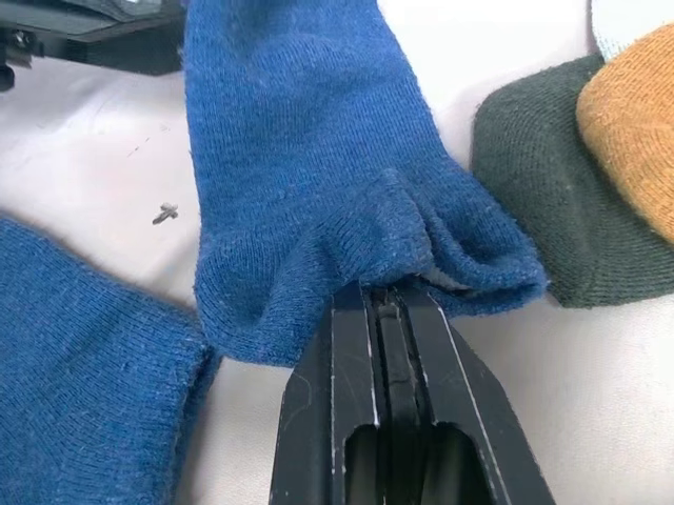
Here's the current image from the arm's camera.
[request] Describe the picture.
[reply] A black gripper pinches a blue knitted item that looks like a sock on a white surface, with another blue piece at the left and dark green, orange-brown and pale ones at the right.
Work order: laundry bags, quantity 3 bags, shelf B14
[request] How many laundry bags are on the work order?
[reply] 3 bags
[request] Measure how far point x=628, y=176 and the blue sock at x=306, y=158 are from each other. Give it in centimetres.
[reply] 8.4
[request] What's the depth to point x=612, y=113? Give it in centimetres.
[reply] 10.9
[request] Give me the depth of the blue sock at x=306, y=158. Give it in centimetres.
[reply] 12.0
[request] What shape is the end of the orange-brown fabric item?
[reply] Rounded
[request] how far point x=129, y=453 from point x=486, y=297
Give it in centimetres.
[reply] 9.2
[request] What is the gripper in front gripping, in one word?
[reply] Sock
